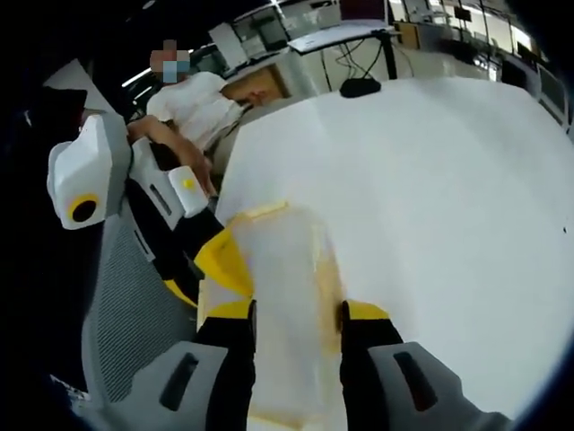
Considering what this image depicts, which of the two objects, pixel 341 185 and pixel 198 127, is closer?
pixel 341 185

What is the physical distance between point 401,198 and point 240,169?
0.948 feet

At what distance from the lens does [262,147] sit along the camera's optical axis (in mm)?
364

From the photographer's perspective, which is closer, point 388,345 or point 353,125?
point 388,345

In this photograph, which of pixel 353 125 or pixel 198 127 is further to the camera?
pixel 198 127

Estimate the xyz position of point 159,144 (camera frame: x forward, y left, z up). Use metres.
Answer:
(0.101, 0.095, 0.052)

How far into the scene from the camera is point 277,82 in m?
1.456

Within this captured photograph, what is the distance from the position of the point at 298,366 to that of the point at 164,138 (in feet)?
0.772

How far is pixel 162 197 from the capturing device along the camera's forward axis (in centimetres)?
9.9

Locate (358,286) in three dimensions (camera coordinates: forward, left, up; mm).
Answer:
(171, -62, -67)

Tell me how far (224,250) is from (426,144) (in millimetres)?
295

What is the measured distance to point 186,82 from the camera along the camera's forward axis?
0.643 m

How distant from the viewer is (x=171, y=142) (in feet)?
0.371

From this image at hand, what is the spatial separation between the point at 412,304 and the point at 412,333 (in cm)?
2.9

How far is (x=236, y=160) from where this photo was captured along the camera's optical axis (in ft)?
1.250

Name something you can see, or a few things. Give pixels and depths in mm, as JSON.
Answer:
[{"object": "white tabletop", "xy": [430, 180], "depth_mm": 192}]

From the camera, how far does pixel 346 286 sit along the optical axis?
17.6cm

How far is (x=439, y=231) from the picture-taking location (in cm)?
16.1
